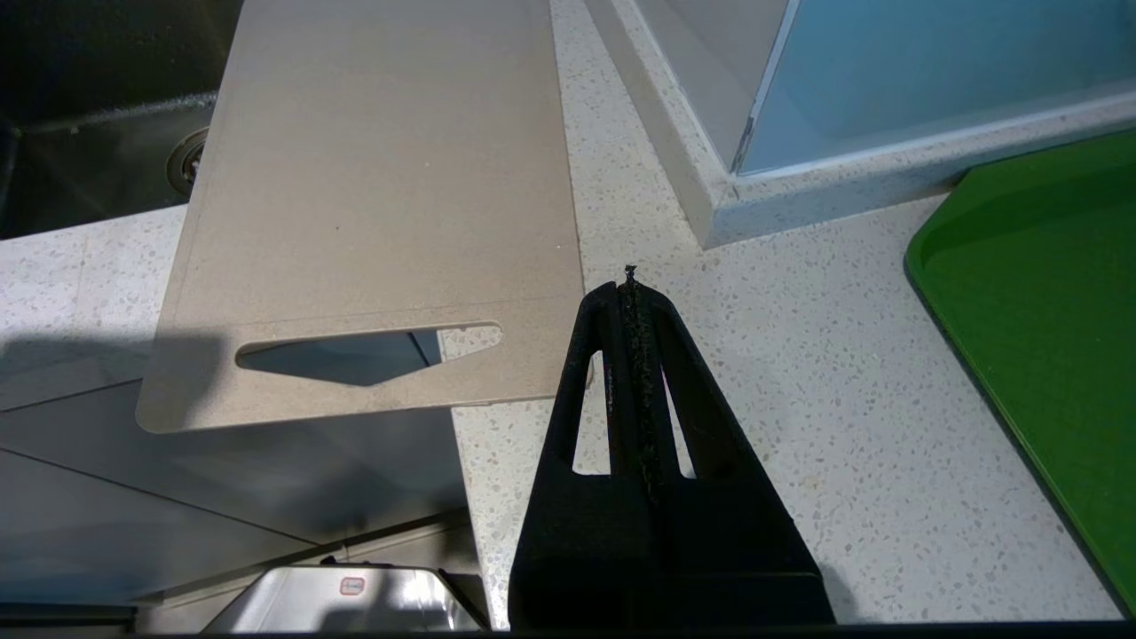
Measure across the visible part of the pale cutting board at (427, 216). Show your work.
Actual size: about 24.7 cm
Edge pixels: (187, 216), (573, 216)
Size in the image = 573 - 187 = 386 px
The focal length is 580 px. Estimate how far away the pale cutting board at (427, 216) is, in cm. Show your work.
Depth = focal length * actual size / size in the image = 580 * 24.7 / 386 = 37.1 cm
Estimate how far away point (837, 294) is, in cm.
33.5
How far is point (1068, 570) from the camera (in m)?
0.263
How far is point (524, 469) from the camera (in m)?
0.294
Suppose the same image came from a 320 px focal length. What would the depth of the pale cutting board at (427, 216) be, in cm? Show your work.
Depth = focal length * actual size / size in the image = 320 * 24.7 / 386 = 20.5 cm
